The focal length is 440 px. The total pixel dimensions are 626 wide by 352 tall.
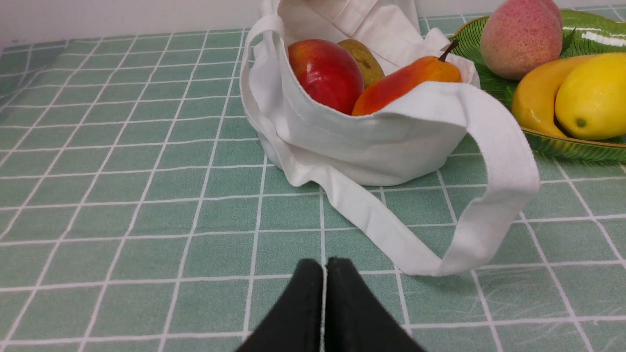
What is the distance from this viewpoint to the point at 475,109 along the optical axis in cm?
22.0

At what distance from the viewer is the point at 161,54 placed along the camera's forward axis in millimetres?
556

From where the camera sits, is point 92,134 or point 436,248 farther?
point 92,134

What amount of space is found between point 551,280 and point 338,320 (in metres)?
0.251

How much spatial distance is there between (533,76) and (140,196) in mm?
357

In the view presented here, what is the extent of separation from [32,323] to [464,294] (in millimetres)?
273

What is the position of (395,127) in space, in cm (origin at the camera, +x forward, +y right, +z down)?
(28.6, 5.2, -3.5)

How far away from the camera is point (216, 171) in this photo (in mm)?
381

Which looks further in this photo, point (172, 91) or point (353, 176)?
point (172, 91)

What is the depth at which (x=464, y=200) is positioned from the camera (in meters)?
0.343

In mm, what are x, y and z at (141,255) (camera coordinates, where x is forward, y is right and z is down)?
(316, -123, 53)

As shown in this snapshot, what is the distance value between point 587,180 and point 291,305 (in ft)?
1.146

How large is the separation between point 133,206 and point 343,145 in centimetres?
17.6

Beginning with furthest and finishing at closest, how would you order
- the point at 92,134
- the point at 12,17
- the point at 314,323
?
the point at 12,17 > the point at 92,134 > the point at 314,323

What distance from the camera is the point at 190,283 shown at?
0.974 ft

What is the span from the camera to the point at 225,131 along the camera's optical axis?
16.73 inches

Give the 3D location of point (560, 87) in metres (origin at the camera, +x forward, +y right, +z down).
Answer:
(0.379, 0.209, -0.080)

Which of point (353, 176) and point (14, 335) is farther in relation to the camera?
point (353, 176)

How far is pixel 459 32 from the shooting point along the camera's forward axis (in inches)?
18.85

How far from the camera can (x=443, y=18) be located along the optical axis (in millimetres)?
602

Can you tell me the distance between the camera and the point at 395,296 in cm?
28.2

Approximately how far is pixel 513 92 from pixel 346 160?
222 mm

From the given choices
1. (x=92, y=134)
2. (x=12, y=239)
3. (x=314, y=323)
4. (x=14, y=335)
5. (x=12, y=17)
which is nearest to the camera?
(x=314, y=323)
